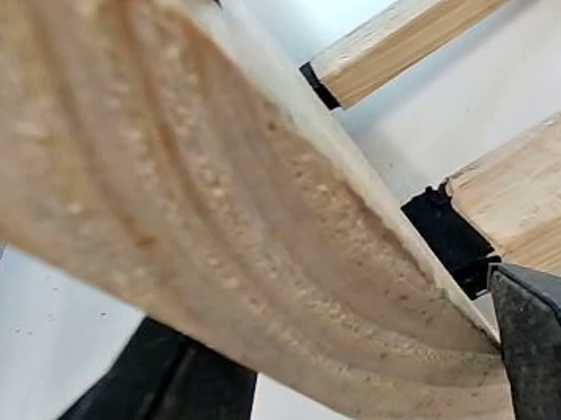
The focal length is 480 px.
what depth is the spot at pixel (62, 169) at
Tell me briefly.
I'd estimate 5.5 cm.

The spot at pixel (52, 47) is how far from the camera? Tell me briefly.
5.0 cm from the camera.

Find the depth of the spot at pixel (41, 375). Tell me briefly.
The camera is 27.0 cm from the spot at pixel (41, 375).

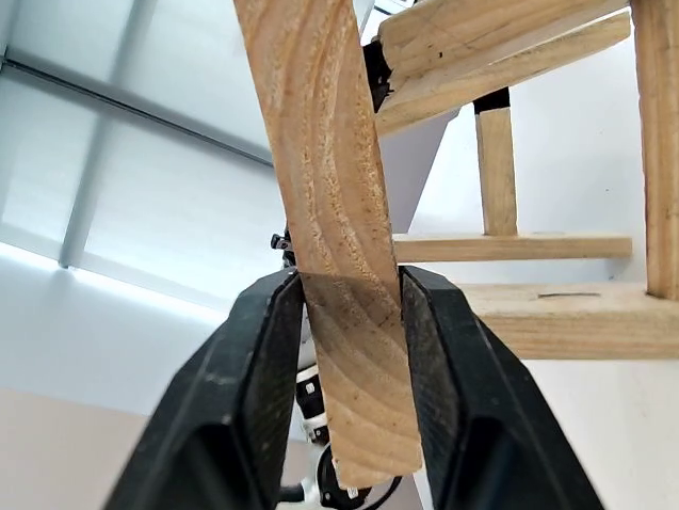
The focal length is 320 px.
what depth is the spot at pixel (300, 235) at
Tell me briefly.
I'd estimate 9.4 cm.

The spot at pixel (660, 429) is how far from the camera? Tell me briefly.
21.1 cm from the camera.

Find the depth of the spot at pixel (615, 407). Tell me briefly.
The camera is 24.8 cm from the spot at pixel (615, 407).

